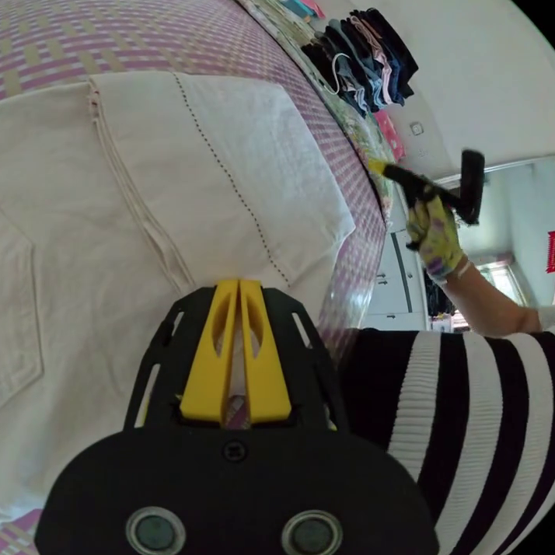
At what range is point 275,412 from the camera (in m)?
0.060

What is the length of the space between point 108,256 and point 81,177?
0.051 metres

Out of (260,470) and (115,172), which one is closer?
(260,470)

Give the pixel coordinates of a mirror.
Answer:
[516, 211]

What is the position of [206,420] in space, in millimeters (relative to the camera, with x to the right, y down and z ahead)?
(-21, 44, 56)

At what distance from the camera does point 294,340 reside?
0.285 feet

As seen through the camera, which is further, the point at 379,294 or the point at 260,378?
the point at 379,294

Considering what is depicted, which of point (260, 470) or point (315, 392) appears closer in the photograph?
point (260, 470)

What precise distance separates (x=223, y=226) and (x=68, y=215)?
10.3cm

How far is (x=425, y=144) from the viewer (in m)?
1.240

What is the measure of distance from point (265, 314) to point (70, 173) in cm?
13.2

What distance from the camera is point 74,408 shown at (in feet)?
0.207

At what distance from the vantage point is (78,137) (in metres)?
0.079

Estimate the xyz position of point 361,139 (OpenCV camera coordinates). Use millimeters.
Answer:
(252, -392, 538)

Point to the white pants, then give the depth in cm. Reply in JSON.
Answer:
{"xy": [65, 235], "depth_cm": 7.5}

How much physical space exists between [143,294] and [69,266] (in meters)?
0.043

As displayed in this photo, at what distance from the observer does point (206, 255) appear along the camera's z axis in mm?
139

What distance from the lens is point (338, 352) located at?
0.279 meters

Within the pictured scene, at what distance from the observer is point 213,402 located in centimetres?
6.0
